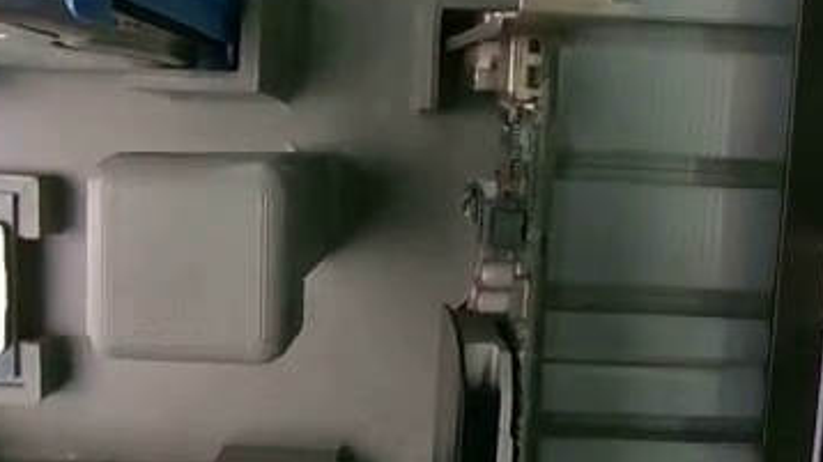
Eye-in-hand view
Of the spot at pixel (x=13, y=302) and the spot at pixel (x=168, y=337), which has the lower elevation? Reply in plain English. It's the spot at pixel (x=13, y=302).
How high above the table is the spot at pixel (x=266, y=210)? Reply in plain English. Its height is 147 mm.
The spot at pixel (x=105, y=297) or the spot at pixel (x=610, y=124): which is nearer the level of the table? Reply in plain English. It's the spot at pixel (x=610, y=124).
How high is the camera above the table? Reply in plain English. It's 271 mm up.
